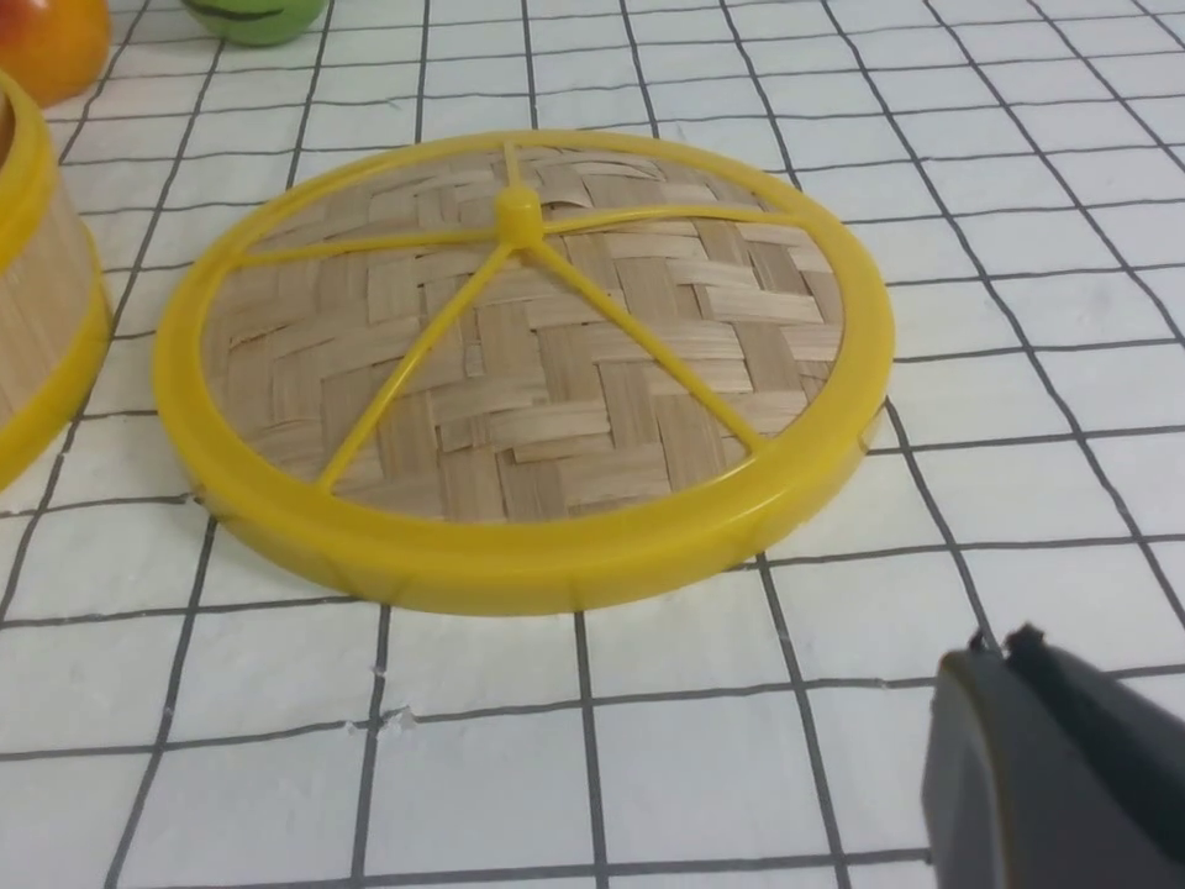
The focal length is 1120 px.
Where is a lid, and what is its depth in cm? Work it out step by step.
Location: (458, 282)
Edge pixels: (208, 386), (834, 282)
Apparent size = sqrt((834 - 208)^2 + (386 - 282)^2) = 635 px
Real size: about 18.6 cm
Depth = focal length * real size / apparent size = 1120 * 18.6 / 635 = 32.8 cm
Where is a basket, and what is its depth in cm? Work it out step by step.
Location: (523, 359)
Edge pixels: (156, 373), (888, 373)
Apparent size = 888 - 156 = 732 px
Real size: about 20.8 cm
Depth = focal length * real size / apparent size = 1120 * 20.8 / 732 = 31.8 cm
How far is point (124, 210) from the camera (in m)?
0.43
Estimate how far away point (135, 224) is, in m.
0.42
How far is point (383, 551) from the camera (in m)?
0.27
